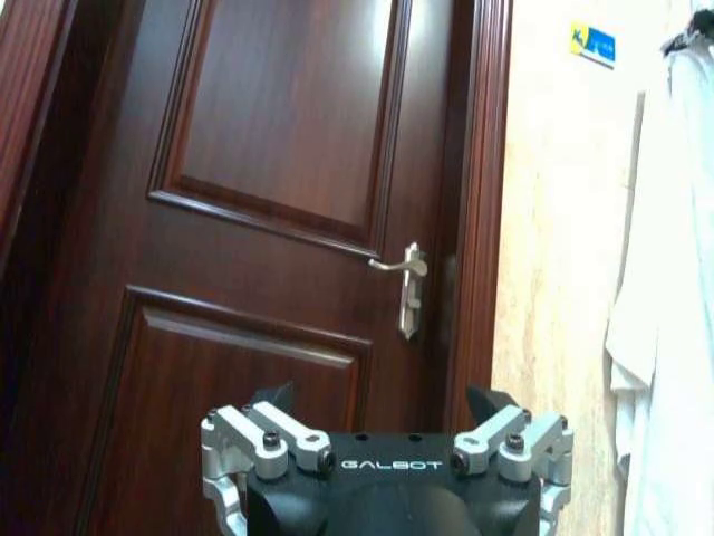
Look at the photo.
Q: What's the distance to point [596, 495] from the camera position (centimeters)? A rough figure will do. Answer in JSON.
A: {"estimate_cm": 65}
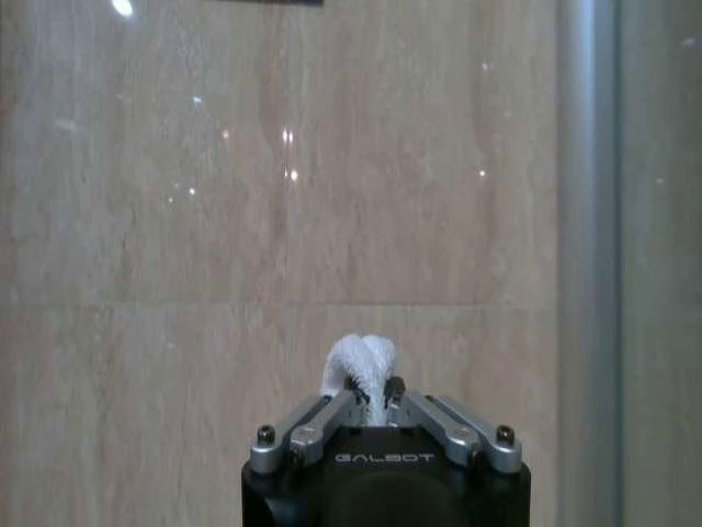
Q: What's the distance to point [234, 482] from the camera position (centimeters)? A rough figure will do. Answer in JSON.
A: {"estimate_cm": 30}
